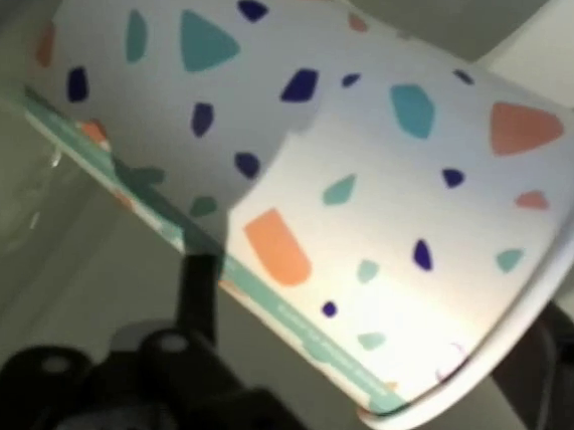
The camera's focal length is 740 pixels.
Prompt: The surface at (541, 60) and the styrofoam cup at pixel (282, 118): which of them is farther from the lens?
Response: the surface at (541, 60)

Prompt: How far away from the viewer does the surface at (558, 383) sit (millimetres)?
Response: about 135 millimetres

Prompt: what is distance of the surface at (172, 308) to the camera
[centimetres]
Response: about 42.3 centimetres

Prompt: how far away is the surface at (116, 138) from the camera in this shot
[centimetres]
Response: about 15.6 centimetres

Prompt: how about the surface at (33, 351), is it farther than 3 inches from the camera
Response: yes

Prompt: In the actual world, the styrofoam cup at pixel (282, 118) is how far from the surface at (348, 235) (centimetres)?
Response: about 2.6 centimetres

